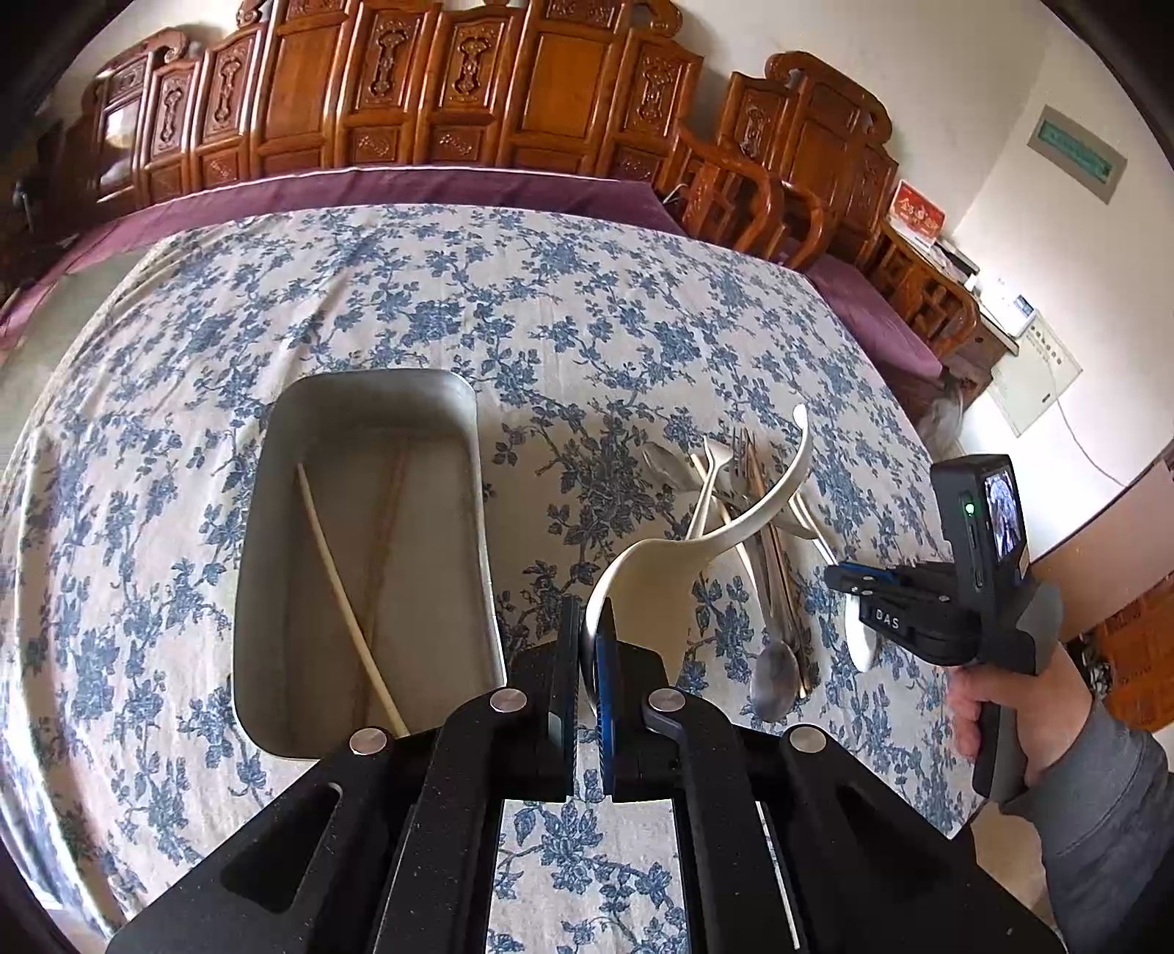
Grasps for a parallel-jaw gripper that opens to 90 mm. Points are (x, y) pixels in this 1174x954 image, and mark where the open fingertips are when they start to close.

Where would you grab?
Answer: [[241, 514], [356, 515]]

